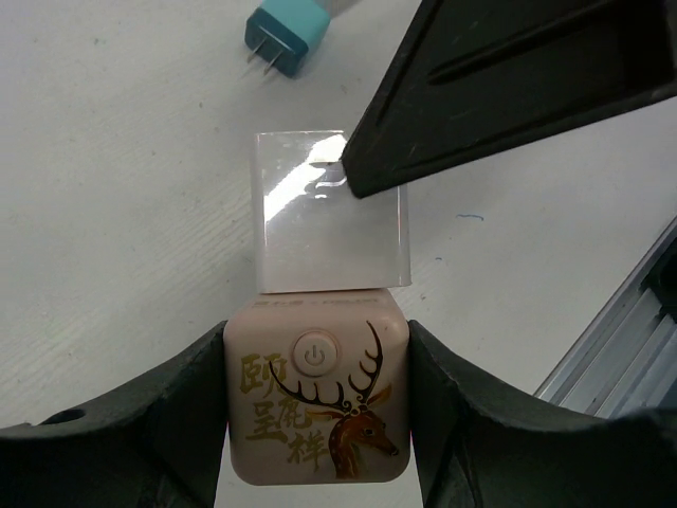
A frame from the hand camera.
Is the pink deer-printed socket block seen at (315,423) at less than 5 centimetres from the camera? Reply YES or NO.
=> NO.
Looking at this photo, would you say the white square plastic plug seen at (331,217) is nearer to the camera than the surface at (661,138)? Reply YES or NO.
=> YES.
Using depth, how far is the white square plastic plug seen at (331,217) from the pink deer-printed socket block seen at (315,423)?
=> Approx. 7 centimetres.
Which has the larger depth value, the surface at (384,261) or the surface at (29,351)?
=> The surface at (29,351).
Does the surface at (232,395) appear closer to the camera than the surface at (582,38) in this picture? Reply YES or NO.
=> NO.
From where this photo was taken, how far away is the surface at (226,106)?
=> Approx. 27 centimetres.
